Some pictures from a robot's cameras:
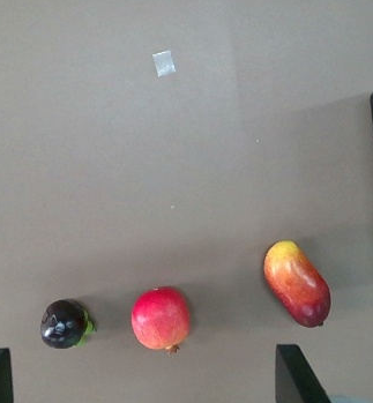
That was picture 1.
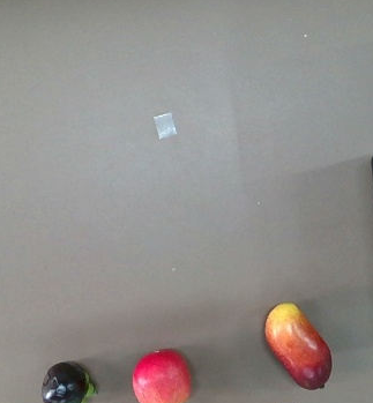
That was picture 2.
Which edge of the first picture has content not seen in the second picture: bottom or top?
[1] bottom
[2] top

[1] bottom

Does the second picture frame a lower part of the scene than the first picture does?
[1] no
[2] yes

[1] no

